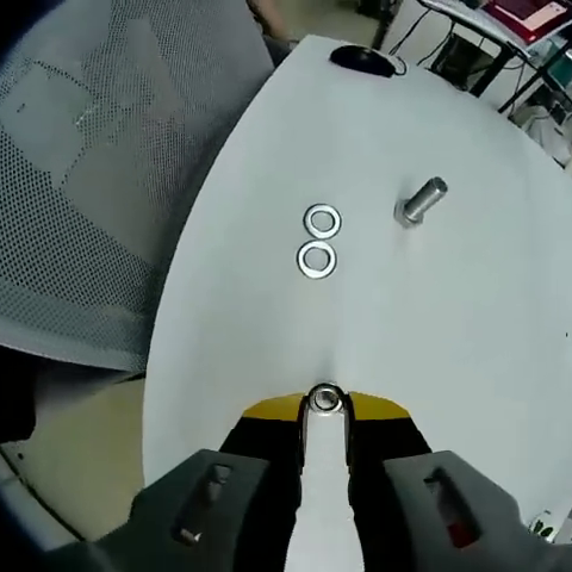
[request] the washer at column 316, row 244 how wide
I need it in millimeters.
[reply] about 35 millimeters
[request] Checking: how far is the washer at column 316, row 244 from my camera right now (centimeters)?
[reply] about 23.0 centimeters
